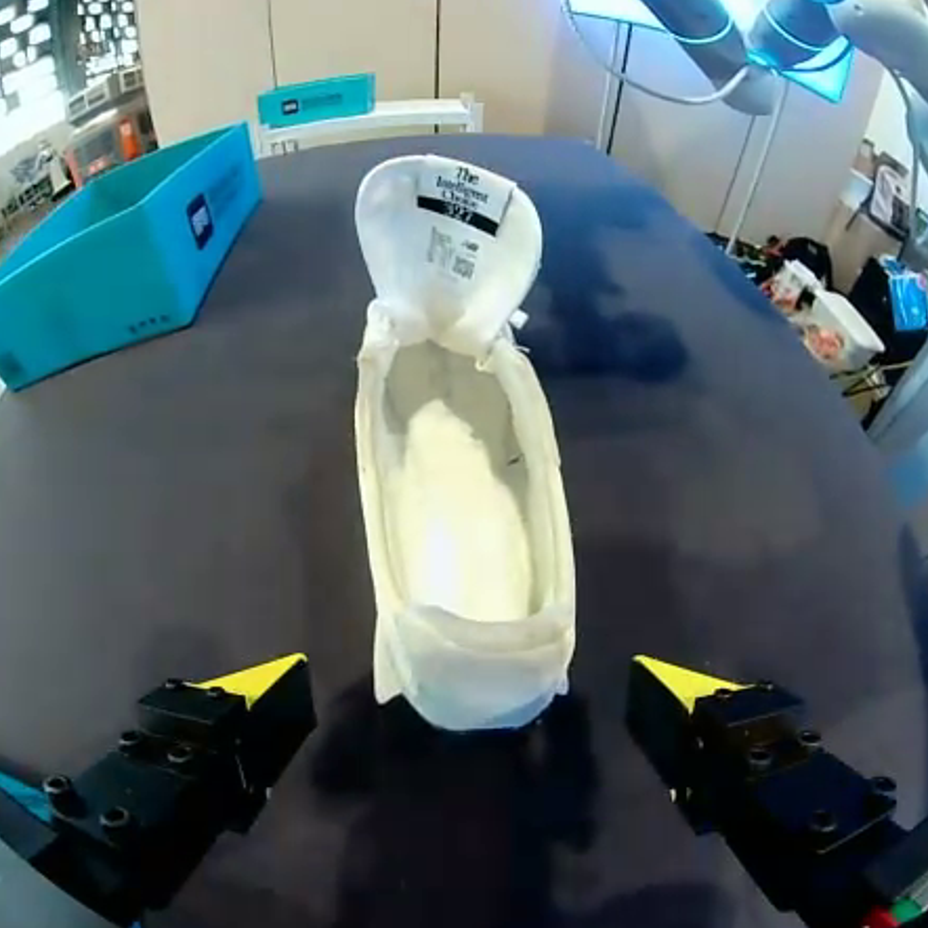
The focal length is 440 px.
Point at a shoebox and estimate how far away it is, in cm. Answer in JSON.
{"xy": [190, 192], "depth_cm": 29.6}
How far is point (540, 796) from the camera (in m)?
0.175
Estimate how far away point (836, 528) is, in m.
0.257
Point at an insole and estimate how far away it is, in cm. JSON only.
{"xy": [460, 546], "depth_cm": 23.0}
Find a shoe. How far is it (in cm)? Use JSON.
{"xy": [456, 433], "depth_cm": 26.0}
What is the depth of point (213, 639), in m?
0.205
